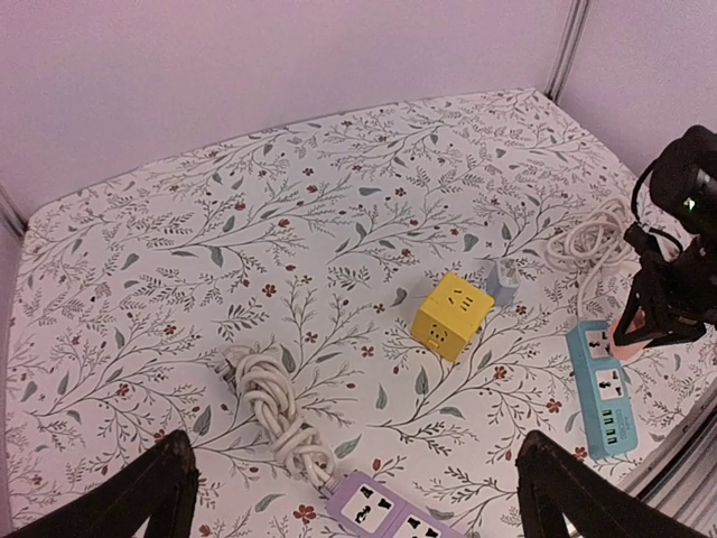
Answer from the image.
- If this image were projected onto a thin translucent screen, which side of the purple power strip @ x=370, y=510 would the teal power strip @ x=606, y=406 seem to be on, left or right, to someone standing behind the screen?
- left
- Which side of the image, right or left, is nearer to the teal power strip @ x=606, y=406?
- right
